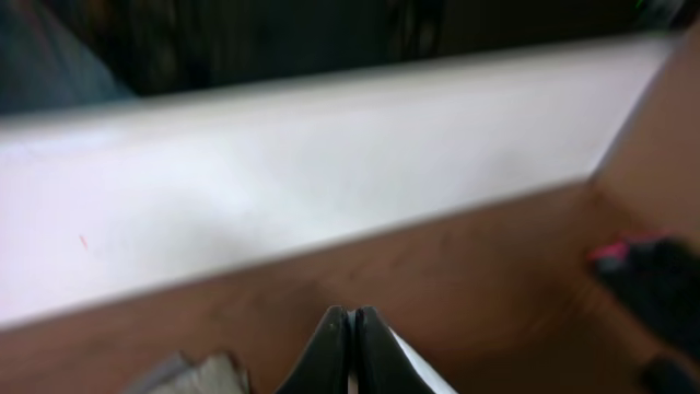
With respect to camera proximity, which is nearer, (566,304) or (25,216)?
(25,216)

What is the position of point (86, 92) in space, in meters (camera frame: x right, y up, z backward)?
(-0.378, 0.149, -0.500)

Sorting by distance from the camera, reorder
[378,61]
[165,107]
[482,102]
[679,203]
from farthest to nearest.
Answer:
[679,203]
[482,102]
[378,61]
[165,107]

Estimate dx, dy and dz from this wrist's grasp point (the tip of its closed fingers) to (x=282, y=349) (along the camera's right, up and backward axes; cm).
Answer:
(-12.9, -25.0, -56.5)

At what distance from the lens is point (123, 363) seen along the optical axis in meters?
0.63

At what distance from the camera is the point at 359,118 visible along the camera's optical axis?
2.127ft

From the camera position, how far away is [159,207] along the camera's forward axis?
2.045ft

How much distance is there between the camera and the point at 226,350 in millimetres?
656

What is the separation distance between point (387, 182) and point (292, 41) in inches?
13.82

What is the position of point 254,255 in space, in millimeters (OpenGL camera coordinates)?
(-216, -128, -780)

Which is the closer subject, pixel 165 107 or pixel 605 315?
pixel 165 107

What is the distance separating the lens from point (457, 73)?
2.161 feet

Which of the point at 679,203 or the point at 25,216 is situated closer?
the point at 25,216

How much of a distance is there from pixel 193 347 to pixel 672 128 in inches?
45.03

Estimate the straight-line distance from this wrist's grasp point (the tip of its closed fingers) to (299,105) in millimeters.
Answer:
538

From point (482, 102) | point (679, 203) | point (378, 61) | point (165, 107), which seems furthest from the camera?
point (679, 203)

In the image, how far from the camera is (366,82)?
0.61 m

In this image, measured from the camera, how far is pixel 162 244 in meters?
0.68

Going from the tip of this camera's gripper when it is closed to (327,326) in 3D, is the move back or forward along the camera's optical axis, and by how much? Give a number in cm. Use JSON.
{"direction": "back", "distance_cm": 1.7}

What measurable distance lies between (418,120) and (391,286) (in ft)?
1.16

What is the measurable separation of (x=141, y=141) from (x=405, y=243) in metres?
0.59

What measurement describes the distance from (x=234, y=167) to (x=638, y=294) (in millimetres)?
855

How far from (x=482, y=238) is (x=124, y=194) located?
2.518ft

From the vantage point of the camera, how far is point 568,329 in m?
0.70

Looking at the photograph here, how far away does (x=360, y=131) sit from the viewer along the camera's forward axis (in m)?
0.67

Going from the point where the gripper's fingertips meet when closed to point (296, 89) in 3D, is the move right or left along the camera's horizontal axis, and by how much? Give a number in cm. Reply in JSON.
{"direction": "left", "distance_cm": 9.0}

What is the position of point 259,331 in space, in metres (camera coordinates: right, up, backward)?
(-0.180, -0.259, -0.687)
